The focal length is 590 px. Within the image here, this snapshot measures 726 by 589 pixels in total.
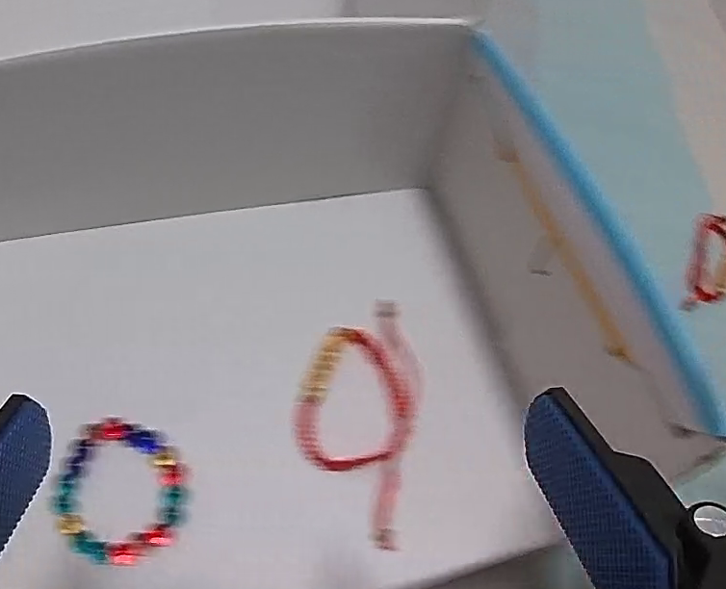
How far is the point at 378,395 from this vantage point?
286 millimetres

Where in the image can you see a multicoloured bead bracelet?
(122, 499)

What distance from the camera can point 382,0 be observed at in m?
0.394

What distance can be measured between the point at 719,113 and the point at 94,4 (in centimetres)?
59.4

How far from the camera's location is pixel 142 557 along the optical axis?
22.5 centimetres

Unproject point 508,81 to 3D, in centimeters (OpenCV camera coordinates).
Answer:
(7.0, -9.7, 25.7)

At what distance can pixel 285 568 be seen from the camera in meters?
0.234

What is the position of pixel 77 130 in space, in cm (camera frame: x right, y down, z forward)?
(-13.8, -7.9, 25.7)

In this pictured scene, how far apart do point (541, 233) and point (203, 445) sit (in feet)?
0.591

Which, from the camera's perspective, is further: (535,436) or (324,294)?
(324,294)

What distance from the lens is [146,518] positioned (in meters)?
0.235

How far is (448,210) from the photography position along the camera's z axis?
1.154 ft

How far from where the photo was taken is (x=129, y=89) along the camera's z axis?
24.9cm

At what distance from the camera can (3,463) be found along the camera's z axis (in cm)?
8.5

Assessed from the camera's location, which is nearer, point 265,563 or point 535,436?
point 535,436

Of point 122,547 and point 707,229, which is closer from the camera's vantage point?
point 122,547

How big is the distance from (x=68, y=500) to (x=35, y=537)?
0.080ft

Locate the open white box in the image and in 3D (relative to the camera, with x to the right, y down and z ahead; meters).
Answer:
(146, 62), at (-0.097, -0.105, 0.241)

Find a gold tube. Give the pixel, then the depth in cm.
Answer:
(323, 366), 29.0 cm
